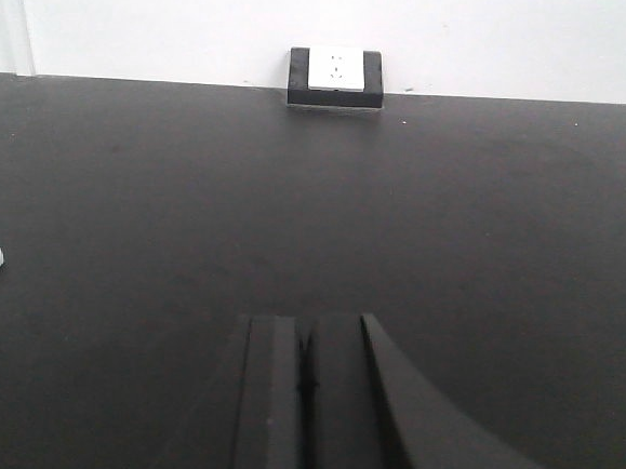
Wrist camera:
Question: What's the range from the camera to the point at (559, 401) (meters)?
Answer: The depth is 0.328 m.

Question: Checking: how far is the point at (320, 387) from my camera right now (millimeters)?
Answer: 92 mm from the camera.

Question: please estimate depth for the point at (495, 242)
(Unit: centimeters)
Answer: It's about 48.4 cm away.

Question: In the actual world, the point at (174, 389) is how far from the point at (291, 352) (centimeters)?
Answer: That's roughly 24.0 cm.

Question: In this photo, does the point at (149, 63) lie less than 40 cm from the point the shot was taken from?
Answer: no

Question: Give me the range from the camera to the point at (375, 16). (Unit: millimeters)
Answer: Depth: 836 mm.

